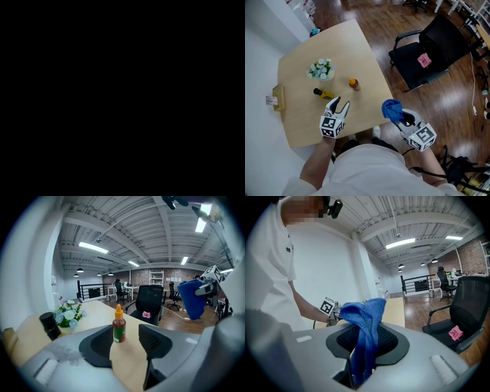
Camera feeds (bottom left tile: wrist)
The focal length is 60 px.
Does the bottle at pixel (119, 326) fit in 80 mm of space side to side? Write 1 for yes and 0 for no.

1

